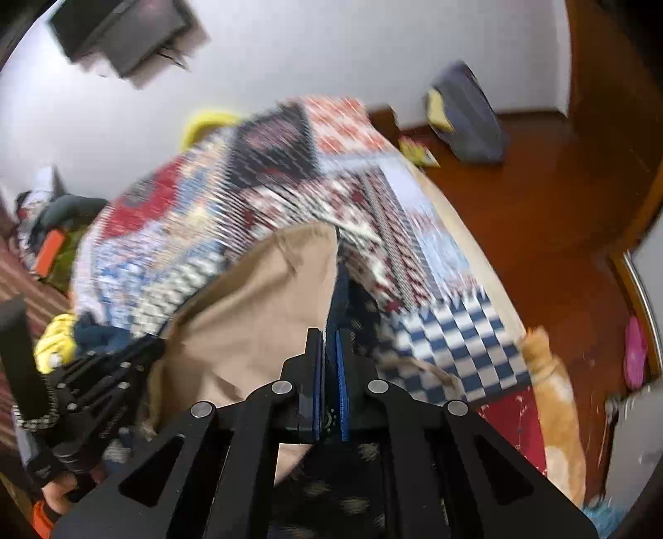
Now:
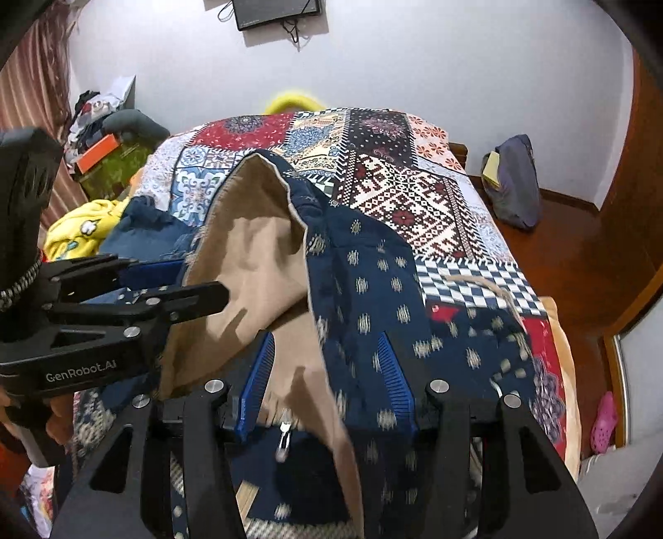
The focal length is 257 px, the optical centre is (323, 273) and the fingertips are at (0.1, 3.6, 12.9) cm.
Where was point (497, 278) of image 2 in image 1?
[451, 334]
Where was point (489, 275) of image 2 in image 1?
[438, 333]
